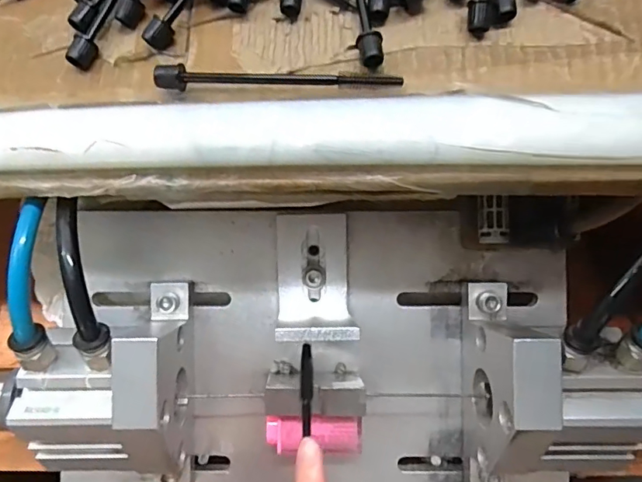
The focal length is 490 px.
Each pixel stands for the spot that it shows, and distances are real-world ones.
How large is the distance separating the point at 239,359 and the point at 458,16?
7.85 inches

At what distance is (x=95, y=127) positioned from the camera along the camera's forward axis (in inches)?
7.45

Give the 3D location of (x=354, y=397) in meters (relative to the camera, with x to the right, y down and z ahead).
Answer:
(0.016, 0.076, 0.241)

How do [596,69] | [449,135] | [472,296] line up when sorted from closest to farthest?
[449,135], [596,69], [472,296]

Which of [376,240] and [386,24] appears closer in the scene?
[386,24]

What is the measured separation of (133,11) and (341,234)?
14.6 centimetres

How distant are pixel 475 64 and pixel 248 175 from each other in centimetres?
10.5

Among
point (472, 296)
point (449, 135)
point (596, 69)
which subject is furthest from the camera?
point (472, 296)

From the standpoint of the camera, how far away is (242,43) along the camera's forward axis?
0.710 feet

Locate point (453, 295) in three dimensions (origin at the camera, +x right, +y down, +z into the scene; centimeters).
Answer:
(7.3, 3.0, 27.6)

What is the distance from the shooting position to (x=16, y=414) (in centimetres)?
20.4

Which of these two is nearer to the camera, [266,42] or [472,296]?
[266,42]

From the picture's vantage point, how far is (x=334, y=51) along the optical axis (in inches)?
8.47

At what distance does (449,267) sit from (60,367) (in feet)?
0.66

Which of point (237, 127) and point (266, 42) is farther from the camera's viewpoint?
point (266, 42)

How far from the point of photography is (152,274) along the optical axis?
0.891 feet

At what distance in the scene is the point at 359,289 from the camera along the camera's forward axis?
0.27 meters

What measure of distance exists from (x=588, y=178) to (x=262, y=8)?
154 mm

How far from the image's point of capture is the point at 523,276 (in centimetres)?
27.6

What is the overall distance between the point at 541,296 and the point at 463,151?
13.0cm

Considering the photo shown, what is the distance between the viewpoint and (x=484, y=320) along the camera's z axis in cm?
26.0

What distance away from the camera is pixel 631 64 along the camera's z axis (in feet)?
0.68

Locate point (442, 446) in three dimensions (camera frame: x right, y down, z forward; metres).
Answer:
(0.066, 0.112, 0.273)
